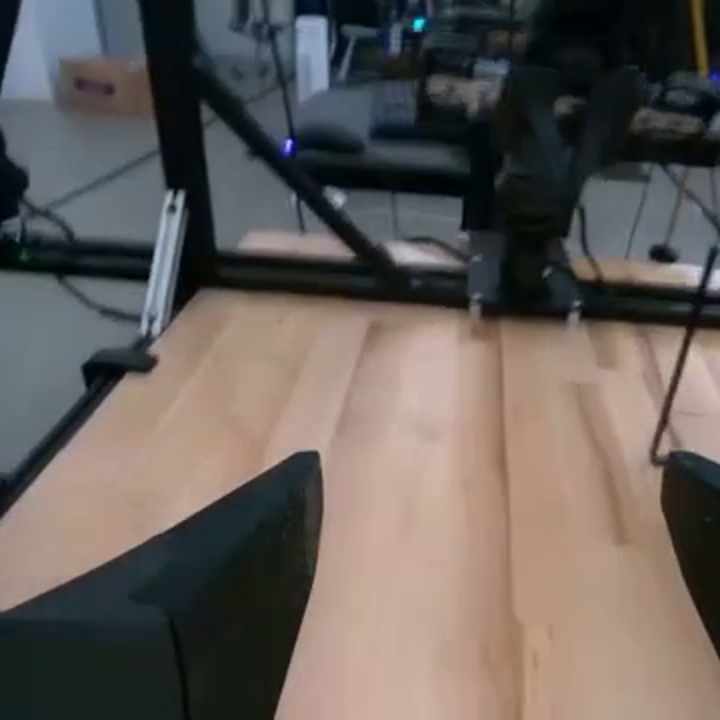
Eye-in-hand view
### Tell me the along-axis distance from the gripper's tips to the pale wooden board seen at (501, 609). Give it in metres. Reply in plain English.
The fingertips would come level with the pale wooden board seen at (501, 609) after a forward move of 0.217 m.

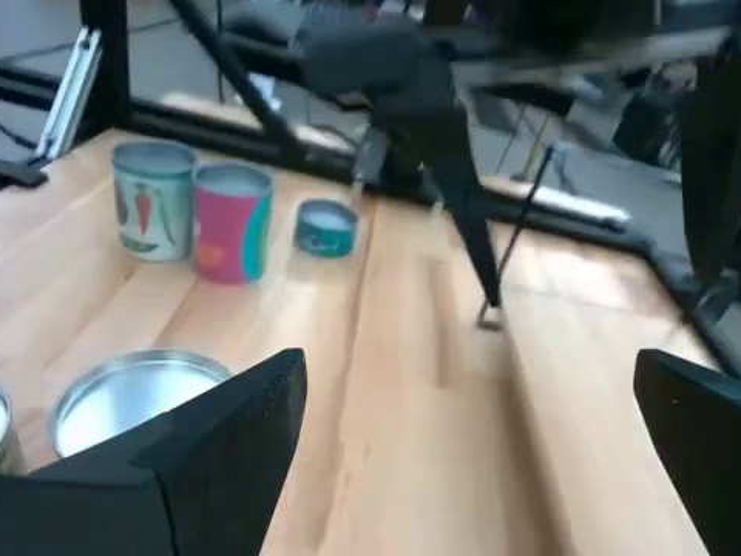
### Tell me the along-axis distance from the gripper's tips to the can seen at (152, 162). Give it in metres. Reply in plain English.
The fingertips would come level with the can seen at (152, 162) after a forward move of 0.309 m.

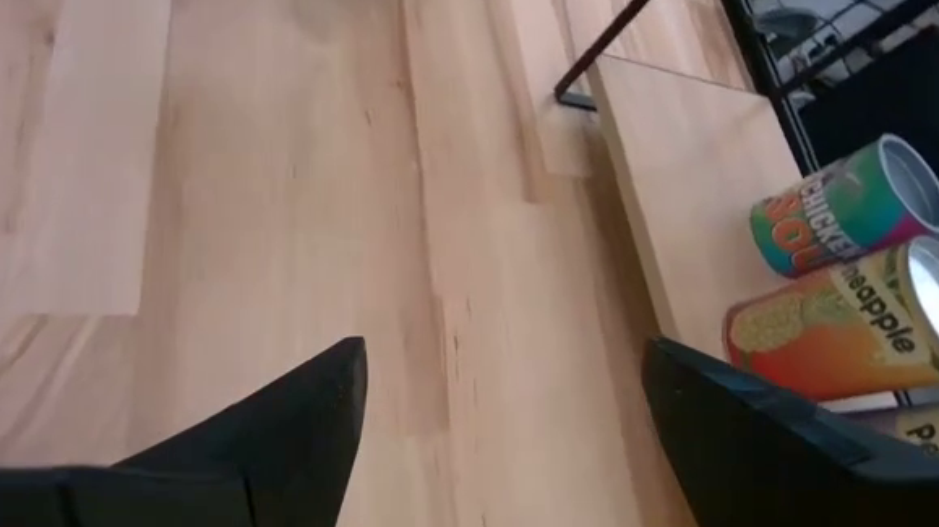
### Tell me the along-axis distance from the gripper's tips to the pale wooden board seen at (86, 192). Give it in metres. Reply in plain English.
The fingertips would come level with the pale wooden board seen at (86, 192) after a forward move of 0.135 m.

